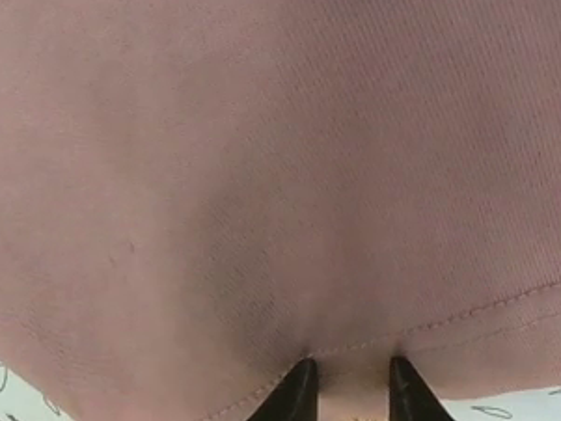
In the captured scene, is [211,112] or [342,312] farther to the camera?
[342,312]

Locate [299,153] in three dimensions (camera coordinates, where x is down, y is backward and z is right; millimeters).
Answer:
(-9, -121, 3)

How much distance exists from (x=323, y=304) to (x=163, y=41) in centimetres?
5.7

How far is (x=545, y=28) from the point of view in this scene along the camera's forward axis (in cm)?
9.8

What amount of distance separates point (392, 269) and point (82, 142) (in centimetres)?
5.8

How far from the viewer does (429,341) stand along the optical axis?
0.14m

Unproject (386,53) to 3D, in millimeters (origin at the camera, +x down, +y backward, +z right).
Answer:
(-22, -105, 15)

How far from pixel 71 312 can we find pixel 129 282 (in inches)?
0.68

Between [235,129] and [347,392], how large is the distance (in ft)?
0.21

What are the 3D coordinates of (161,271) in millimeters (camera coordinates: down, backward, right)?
(12, -144, -23)

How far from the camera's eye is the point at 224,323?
149 mm

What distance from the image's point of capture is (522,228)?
0.12m

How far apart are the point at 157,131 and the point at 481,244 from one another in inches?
2.26

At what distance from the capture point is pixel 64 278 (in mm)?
151

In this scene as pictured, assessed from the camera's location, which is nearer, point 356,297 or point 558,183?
point 558,183

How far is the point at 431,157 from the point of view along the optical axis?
0.12m

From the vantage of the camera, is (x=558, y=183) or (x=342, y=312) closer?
(x=558, y=183)

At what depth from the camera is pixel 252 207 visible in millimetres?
130

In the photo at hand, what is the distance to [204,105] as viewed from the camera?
118mm

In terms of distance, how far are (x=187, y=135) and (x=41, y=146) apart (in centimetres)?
2.6

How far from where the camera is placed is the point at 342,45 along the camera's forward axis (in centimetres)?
10.6
